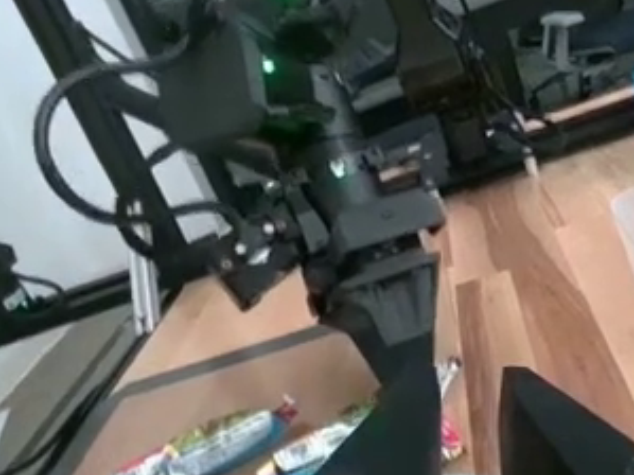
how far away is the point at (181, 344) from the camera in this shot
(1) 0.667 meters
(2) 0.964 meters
1
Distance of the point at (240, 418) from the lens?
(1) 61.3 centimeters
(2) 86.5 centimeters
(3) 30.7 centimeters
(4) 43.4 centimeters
4
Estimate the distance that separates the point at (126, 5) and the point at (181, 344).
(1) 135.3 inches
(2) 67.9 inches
1
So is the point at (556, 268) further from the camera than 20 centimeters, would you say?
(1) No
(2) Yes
2
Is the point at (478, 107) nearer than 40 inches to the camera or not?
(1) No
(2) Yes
2
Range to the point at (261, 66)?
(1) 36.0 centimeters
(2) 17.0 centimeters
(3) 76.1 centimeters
1
